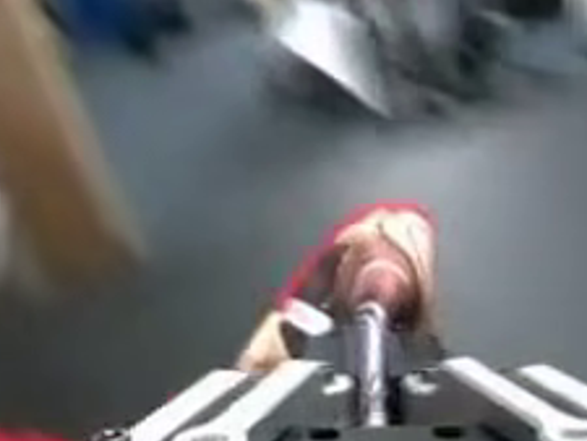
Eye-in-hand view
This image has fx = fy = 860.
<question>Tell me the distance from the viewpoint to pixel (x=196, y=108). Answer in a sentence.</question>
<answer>From the viewpoint of this photo, pixel (x=196, y=108) is 170 inches away.</answer>
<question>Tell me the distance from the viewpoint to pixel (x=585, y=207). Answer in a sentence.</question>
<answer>From the viewpoint of this photo, pixel (x=585, y=207) is 19 inches away.</answer>
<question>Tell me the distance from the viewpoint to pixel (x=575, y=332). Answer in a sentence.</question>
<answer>From the viewpoint of this photo, pixel (x=575, y=332) is 15 inches away.</answer>
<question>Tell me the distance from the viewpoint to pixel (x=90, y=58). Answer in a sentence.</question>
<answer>From the viewpoint of this photo, pixel (x=90, y=58) is 264 inches away.</answer>
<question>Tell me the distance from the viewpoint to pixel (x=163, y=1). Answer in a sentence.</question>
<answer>From the viewpoint of this photo, pixel (x=163, y=1) is 251 inches away.</answer>
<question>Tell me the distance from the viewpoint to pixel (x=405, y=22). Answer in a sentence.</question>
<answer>From the viewpoint of this photo, pixel (x=405, y=22) is 94 inches away.</answer>
